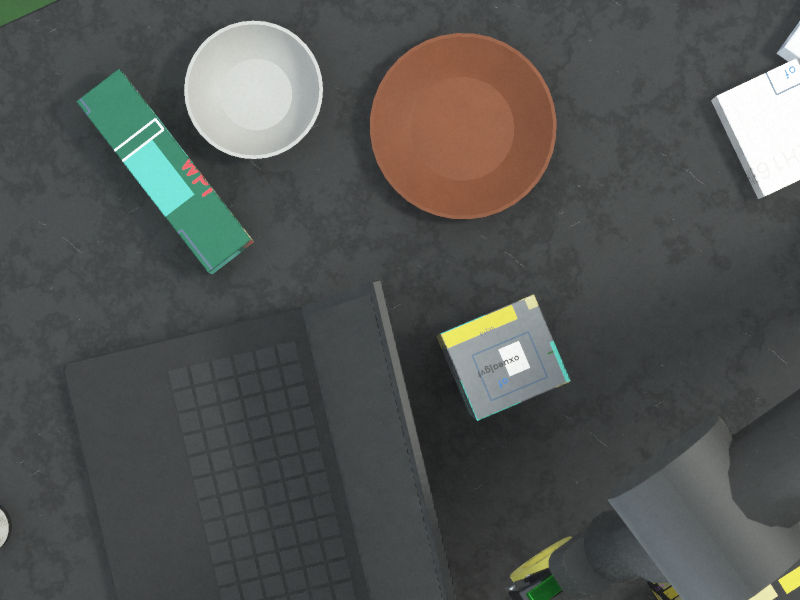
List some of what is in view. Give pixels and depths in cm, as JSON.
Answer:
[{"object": "bowl", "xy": [253, 89], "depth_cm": 171.8}]

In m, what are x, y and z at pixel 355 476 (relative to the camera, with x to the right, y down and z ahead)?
(-0.037, 0.147, 1.662)

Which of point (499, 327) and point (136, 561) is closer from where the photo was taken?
point (499, 327)

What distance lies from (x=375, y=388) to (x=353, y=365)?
46 mm

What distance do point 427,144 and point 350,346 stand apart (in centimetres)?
21.5

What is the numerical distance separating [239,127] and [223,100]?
0.089 ft

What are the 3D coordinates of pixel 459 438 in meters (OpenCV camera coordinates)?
(0.051, 0.119, 1.714)

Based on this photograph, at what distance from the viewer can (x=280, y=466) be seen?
1701 mm

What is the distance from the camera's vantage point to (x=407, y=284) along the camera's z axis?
1.717 meters

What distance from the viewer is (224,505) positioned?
1700 millimetres

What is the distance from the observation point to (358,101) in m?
1.722

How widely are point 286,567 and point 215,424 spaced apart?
0.445 feet

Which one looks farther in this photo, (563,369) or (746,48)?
(746,48)

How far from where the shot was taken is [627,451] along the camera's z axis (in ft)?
5.621

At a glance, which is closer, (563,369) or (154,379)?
(563,369)

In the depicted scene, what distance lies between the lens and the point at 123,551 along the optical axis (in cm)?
170.0

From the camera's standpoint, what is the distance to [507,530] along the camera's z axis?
5.616 ft

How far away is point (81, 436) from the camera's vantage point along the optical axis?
1.702 metres
